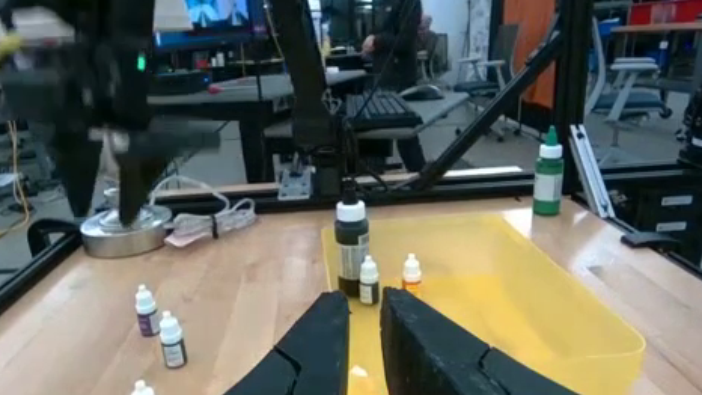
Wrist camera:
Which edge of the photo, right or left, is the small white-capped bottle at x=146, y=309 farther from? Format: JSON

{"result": "right"}

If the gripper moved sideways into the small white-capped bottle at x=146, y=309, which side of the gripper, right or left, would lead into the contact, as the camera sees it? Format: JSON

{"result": "left"}

